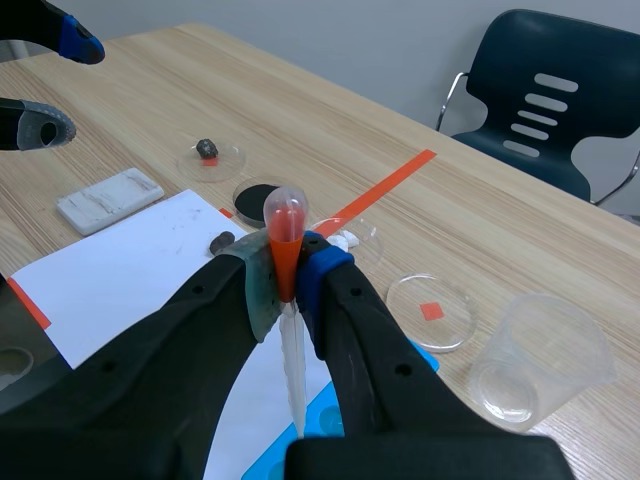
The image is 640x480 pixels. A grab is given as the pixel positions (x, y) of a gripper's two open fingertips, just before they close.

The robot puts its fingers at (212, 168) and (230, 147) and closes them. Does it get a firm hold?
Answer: No

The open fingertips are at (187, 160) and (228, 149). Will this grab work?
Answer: Yes

